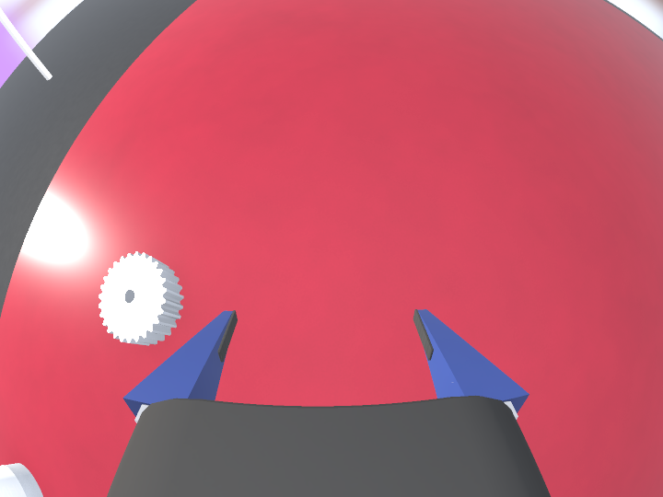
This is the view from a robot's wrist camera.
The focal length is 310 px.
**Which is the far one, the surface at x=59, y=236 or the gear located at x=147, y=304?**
surface at x=59, y=236

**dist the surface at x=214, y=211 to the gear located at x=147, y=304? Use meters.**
0.058

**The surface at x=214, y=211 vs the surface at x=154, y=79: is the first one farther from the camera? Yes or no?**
no

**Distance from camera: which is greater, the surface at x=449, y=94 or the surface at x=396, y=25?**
surface at x=396, y=25

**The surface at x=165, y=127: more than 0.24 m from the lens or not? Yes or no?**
no

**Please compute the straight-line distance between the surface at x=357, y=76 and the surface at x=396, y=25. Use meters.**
0.083

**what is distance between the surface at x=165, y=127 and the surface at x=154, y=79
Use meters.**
0.070

